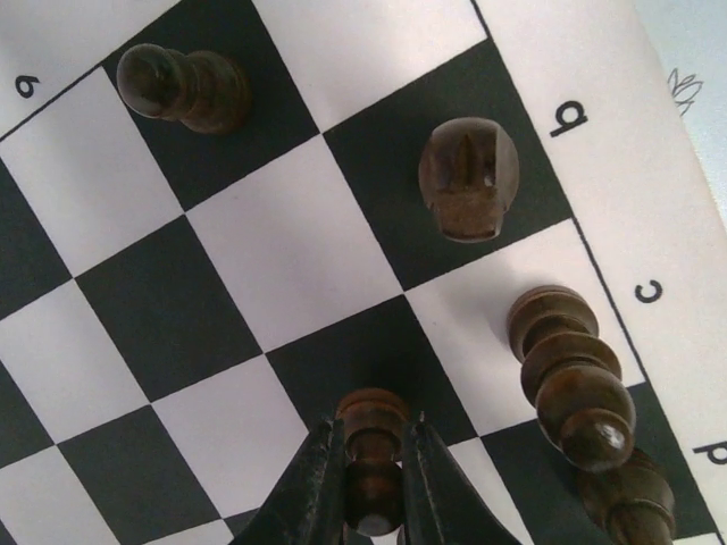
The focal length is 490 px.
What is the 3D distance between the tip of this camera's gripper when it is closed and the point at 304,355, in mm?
28

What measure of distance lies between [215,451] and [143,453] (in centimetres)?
2.2

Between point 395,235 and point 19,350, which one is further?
point 19,350

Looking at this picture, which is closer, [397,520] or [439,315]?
[397,520]

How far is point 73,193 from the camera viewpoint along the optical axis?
11.6 cm

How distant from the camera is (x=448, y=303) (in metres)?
0.103

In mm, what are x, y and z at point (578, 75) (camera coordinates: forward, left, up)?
(88, -39, 35)

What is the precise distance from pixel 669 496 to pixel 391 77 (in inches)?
3.84

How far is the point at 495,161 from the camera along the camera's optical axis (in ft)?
0.199

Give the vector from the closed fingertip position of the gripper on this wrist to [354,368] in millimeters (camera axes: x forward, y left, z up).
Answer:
(17, 4, 12)

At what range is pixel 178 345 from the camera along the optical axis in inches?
4.75

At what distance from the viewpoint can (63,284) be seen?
0.123m

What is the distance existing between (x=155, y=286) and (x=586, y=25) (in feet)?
0.347

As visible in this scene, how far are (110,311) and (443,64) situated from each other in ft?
0.319

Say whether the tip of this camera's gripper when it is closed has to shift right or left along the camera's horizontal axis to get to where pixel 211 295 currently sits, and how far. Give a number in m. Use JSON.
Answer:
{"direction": "left", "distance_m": 0.037}

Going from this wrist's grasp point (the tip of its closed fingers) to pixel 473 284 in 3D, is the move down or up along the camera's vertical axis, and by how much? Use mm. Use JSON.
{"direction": "up", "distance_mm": 32}

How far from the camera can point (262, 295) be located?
112 mm

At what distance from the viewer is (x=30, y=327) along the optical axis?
0.424 feet

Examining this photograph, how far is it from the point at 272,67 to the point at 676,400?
10.6 cm

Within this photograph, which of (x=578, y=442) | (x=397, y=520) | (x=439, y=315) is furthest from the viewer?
(x=439, y=315)

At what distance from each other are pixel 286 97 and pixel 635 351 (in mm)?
87

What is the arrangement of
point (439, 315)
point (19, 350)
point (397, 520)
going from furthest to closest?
point (19, 350) > point (439, 315) > point (397, 520)

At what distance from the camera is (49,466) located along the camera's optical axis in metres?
0.141

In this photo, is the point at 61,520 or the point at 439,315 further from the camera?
the point at 61,520

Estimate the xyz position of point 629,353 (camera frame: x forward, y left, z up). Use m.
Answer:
(0.098, -0.053, -0.016)

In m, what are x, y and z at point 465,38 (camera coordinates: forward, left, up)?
(0.090, -0.019, 0.043)

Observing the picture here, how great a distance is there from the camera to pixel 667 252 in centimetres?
9.2
